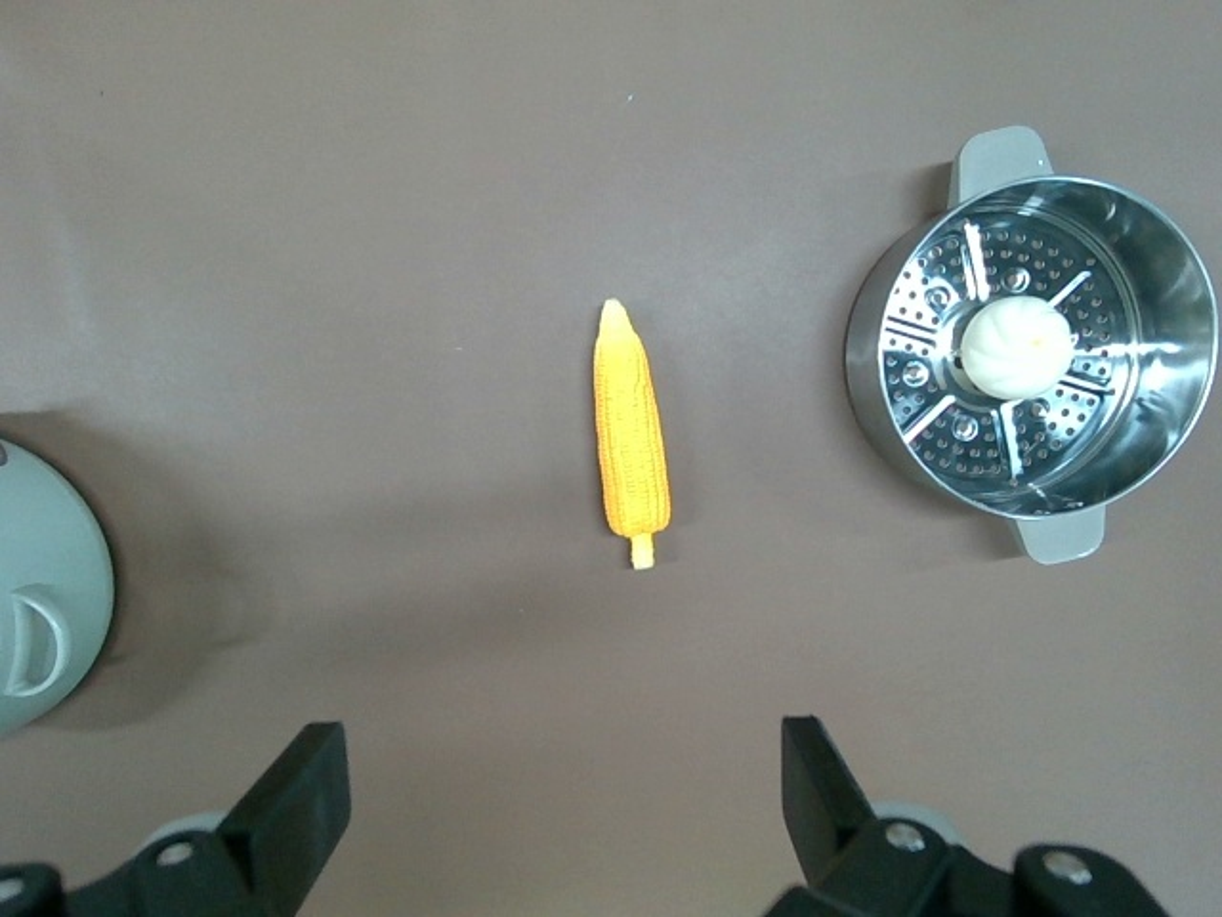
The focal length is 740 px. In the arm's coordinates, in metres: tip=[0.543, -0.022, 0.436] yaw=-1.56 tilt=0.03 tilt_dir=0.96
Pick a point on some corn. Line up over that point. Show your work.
Corn: pixel (634, 486)
Where the gripper would land: (608, 486)
Offset right in the picture ≈ 0.020 m
Offset up in the picture ≈ 0.001 m
Picture right, in the arm's axes = (cos(yaw), sin(yaw)) = (cos(-1.56), sin(-1.56)) = (0.011, -1.000)
Picture up, in the arm's axes = (-sin(yaw), cos(yaw)) = (1.000, 0.011)
Move = offset right × picture right + offset up × picture up = 0.020 × (0.011, -1.000) + 0.001 × (1.000, 0.011) = (0.001, -0.020) m
Target = tip + move = (0.543, -0.022) + (0.001, -0.020) = (0.544, -0.042) m
Length of the move = √(0.001² + (-0.020)²) = 0.02002 m
Lined up before the move (within 0.02 m)? 0.02002 ≥ 0.02, so no
